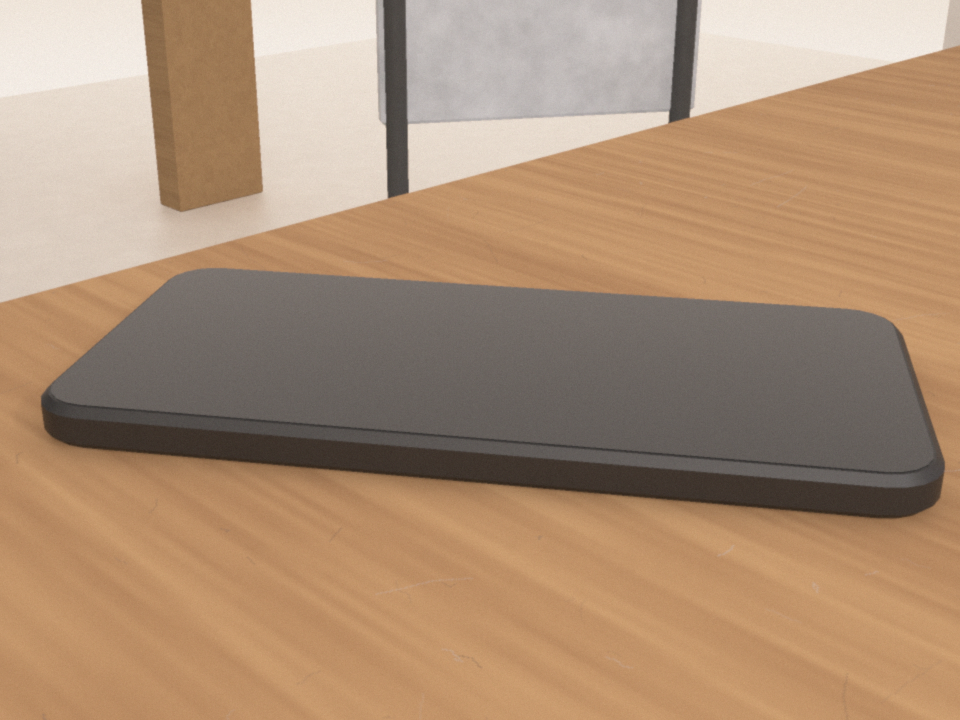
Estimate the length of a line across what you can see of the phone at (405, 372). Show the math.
True size ≈ 15.4 cm
Edge pixels: (94, 345), (930, 419)
Size in pixels = √((930 - 94)² + (419 - 345)²) = 839 px
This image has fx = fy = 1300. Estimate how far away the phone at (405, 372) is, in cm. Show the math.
Distance = focal length × true size / size in pixels = 1300 × 15.4 / 839 = 23.9 cm
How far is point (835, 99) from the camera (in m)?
0.491
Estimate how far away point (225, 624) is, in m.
0.180
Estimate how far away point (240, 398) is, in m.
0.228
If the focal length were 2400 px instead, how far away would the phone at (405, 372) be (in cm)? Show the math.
Distance = focal length × true size / size in pixels = 2400 × 15.4 / 839 = 44.1 cm
